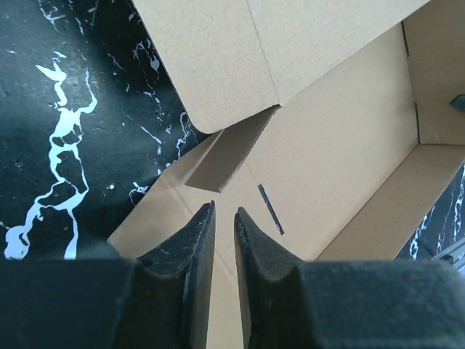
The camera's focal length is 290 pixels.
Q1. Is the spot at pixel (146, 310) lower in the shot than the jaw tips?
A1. yes

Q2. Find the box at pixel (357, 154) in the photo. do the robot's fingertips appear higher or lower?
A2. lower

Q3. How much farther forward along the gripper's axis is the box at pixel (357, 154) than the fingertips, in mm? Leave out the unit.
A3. 137

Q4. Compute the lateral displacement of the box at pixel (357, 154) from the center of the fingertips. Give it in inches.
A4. right 5.6

